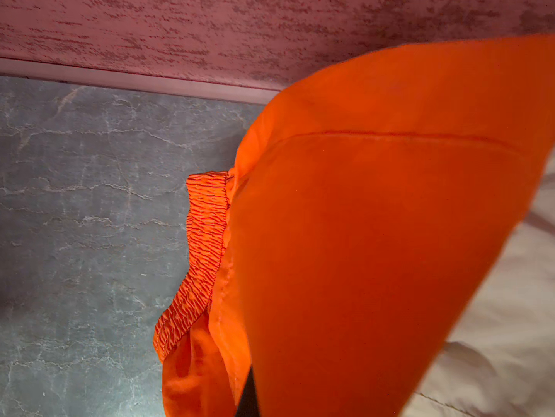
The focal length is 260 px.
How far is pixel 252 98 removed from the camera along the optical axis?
1.070 ft

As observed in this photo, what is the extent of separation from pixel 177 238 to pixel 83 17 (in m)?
0.242

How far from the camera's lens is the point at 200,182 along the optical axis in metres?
0.241

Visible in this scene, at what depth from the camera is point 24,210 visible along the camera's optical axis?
32.4 centimetres

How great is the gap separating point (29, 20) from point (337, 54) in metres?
0.349

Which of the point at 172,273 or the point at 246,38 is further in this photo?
the point at 172,273

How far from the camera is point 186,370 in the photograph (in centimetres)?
21.6

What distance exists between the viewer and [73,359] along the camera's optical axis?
29.4 cm

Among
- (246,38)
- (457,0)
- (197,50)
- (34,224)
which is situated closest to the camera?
(457,0)

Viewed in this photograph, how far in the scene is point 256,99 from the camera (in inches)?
12.82

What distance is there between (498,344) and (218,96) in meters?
0.385

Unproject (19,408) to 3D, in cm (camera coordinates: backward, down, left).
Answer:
(-29.0, 20.8, 28.7)

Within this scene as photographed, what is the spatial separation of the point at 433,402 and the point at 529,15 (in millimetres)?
300

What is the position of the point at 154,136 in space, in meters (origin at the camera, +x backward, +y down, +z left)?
(-0.327, -0.086, 0.157)

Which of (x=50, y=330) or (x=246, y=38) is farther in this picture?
(x=50, y=330)

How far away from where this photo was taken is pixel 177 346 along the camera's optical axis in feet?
0.751

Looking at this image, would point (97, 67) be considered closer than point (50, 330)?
No

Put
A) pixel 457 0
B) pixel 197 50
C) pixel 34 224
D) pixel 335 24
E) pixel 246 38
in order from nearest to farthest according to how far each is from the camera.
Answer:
pixel 457 0
pixel 335 24
pixel 246 38
pixel 197 50
pixel 34 224

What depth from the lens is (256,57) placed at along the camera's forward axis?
28.4 centimetres

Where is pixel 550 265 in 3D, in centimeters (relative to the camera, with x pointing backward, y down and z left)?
(-23.7, 4.7, -24.3)

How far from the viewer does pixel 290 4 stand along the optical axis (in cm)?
21.3

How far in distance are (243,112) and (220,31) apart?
0.286 ft

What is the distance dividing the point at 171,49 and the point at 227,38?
8.0 cm
